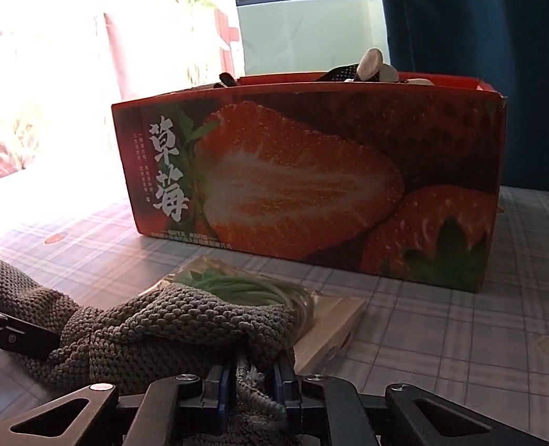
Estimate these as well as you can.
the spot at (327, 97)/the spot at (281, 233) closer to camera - The spot at (327, 97).
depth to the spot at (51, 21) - 54.8 cm.
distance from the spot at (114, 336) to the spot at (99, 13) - 73.9 cm.
